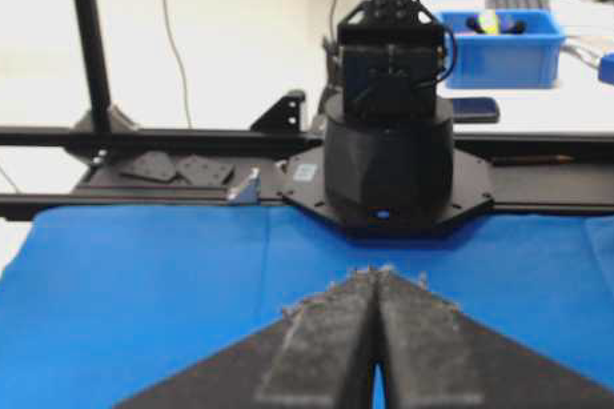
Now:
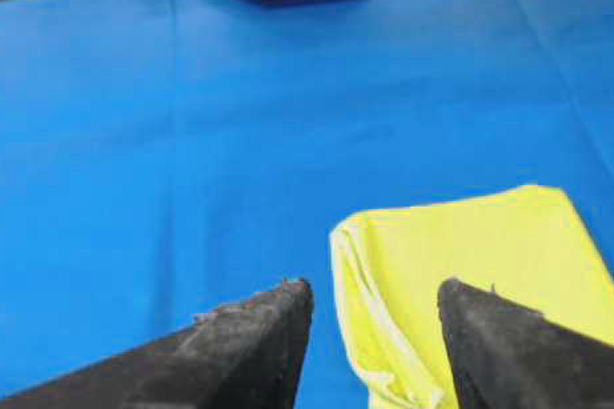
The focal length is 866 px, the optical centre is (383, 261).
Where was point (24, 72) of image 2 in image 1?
[118, 283]
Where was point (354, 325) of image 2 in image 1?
out of view
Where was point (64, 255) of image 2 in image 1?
out of view
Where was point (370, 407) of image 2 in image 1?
out of view
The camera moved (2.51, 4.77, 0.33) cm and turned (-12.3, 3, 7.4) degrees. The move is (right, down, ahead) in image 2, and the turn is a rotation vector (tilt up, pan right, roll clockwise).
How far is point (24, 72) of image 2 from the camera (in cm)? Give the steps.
Match in image 1: (118, 283)
Lens distortion: small
With the camera's turn undone = (118, 283) rotated by (12.3, -3, -7.4) degrees = (57, 133)
Disparity in y = 133 − 72 = 61 px
Pixels from centre = 133 − 261 = -128 px
Depth = (focal length × move down − pixels from centre × move ahead) / disparity = (866 × 4.77 − (-128) × 0.33) / 61 = (4130.82 − (-42.24)) / 61 = 4173.06 / 61 = 68.4 cm
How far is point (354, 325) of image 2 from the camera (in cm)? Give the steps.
Match in image 1: out of view, so can't triangulate
Estimated depth ≈ 44.3 cm
